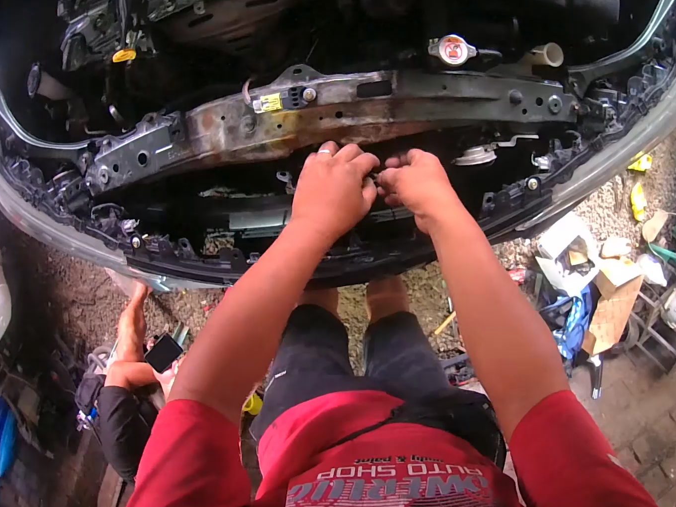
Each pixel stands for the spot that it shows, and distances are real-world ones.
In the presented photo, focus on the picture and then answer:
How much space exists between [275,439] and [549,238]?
1381mm

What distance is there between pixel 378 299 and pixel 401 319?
183 millimetres

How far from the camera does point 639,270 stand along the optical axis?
1108mm

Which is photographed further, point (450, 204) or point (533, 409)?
point (450, 204)

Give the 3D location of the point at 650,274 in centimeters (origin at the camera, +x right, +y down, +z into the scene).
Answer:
(183.5, 14.5, 110.0)

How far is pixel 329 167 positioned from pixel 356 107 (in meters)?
0.092

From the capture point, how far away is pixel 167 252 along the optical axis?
1.463 ft

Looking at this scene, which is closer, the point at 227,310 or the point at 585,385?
the point at 227,310

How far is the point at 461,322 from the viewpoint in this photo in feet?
1.107

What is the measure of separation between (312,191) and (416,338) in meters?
0.469

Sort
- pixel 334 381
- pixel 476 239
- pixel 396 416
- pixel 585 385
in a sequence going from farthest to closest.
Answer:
pixel 585 385
pixel 334 381
pixel 396 416
pixel 476 239

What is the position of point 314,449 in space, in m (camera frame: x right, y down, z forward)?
(-0.039, 0.244, 0.327)

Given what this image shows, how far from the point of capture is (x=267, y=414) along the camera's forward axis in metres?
0.516

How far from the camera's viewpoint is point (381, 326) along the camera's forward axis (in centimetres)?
73.3

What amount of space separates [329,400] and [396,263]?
0.265 m

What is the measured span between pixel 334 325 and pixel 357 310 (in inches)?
27.26

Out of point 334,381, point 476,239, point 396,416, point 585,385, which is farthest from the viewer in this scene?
point 585,385

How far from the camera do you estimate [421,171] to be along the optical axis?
0.363m

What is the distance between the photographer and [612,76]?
31.3 centimetres

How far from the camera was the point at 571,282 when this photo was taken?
124.0 centimetres

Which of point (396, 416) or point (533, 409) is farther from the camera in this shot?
point (396, 416)

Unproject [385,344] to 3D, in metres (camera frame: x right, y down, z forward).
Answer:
(0.107, 0.213, 0.691)

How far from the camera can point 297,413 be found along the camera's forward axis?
485mm
